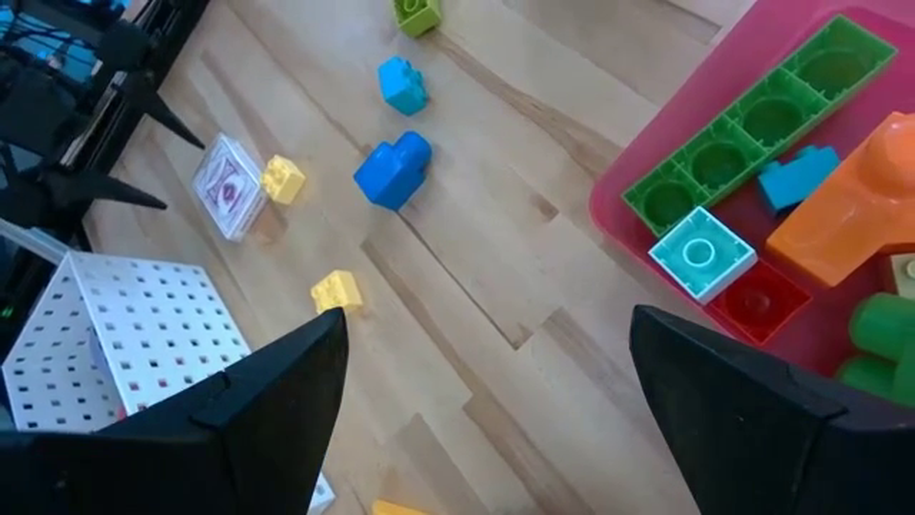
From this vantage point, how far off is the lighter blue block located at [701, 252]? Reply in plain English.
Looking through the camera, the lighter blue block located at [701, 252] is about 8.4in away.
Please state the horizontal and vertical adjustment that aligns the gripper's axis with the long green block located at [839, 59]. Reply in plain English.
To center the long green block located at [839, 59] on the tool axis, the gripper moves 6.8in to the right and 2.6in up.
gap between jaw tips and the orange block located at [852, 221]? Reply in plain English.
Right now, the orange block located at [852, 221] is 6.6in from the gripper tips.
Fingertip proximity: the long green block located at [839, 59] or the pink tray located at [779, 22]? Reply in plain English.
Between the pink tray located at [779, 22] and the long green block located at [839, 59], the end-of-arm tool is nearest to the long green block.
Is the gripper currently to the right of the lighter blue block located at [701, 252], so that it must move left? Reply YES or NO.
NO
